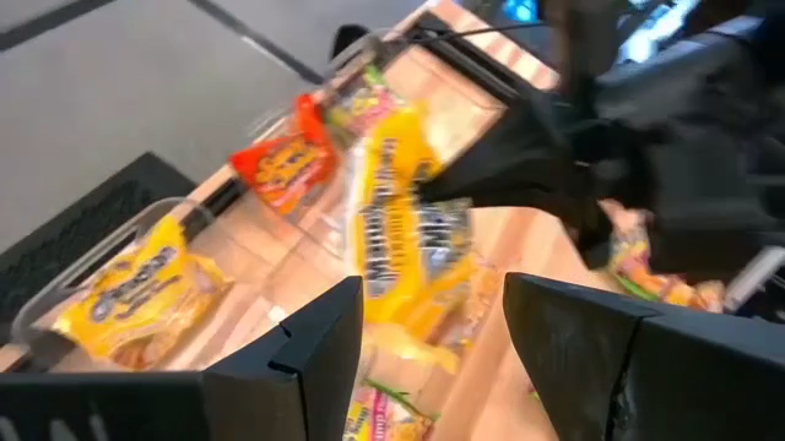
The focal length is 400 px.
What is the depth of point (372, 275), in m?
0.188
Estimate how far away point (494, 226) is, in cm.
62.4
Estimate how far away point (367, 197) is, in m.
0.214
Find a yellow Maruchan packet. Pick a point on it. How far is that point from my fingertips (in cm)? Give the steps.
Where the fingertips would meet: pixel (432, 293), depth: about 11.0 cm
Yellow Maruchan packet: pixel (160, 286), depth: about 36.0 cm
Ahead = object depth - fingertip depth = 36.0 - 11.0 = 25.0 cm
Right of the fingertips: about -22.6 cm
Down from the fingertips: about 3.7 cm
Distance = sqrt(ahead^2 + right^2 + down^2) = sqrt(25.0^2 + (-22.6)^2 + 3.7^2) = 33.9 cm
